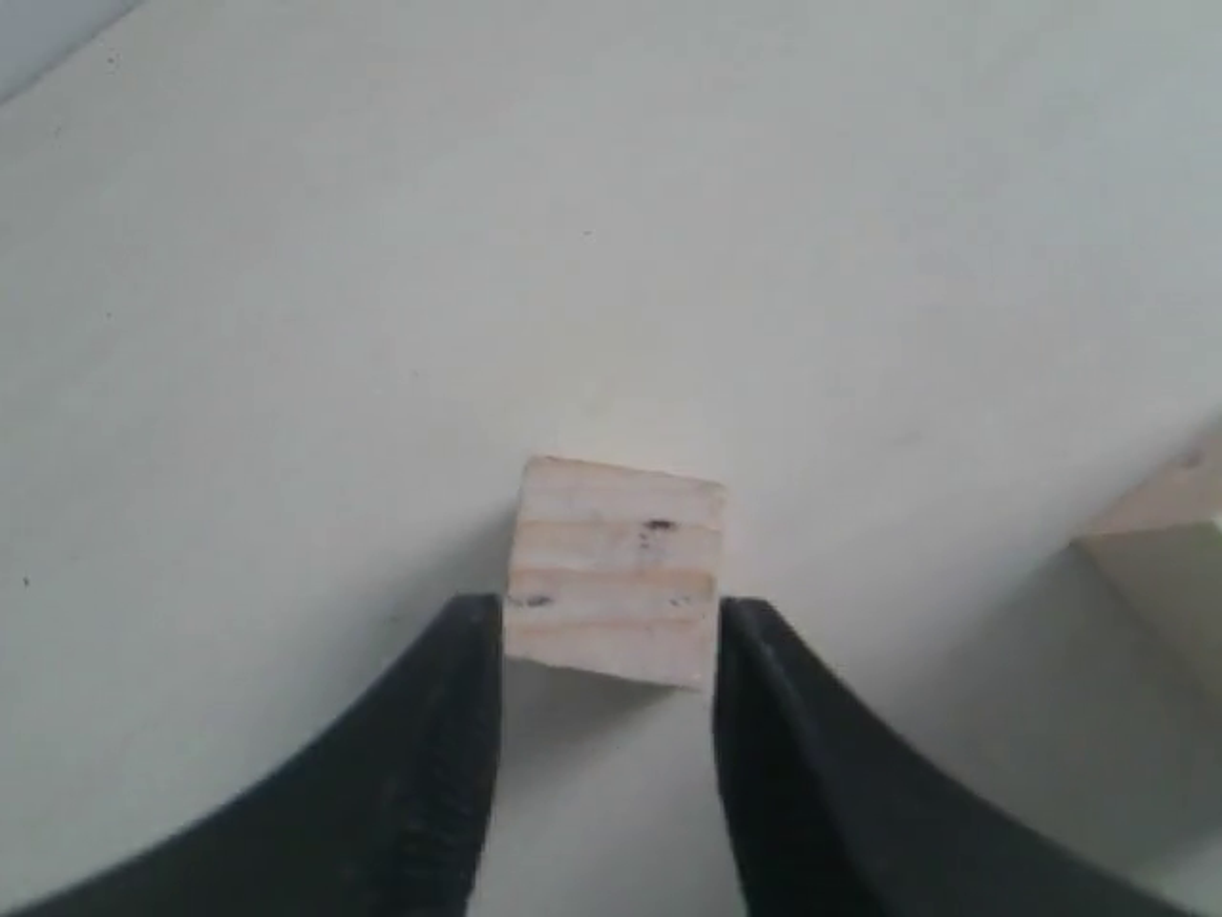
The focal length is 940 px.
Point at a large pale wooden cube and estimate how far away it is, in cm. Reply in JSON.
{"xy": [617, 545], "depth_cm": 22.5}
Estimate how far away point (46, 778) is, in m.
0.285
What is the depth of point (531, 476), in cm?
23.1
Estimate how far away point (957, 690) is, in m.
0.256
